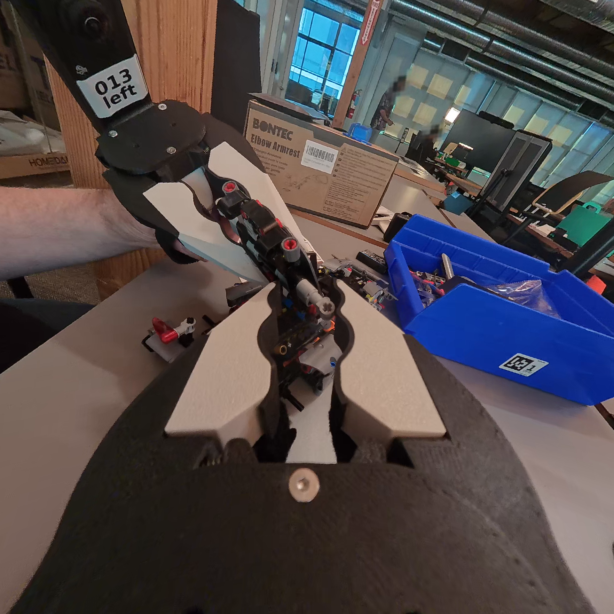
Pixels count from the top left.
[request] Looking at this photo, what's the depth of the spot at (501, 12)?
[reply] 4.167 m
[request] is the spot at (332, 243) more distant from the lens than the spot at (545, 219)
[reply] No
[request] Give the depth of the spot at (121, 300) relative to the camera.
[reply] 0.236 m
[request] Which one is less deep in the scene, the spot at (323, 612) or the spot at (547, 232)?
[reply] The spot at (323, 612)
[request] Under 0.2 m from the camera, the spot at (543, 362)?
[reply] No
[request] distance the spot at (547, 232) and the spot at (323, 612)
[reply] 3.050 m
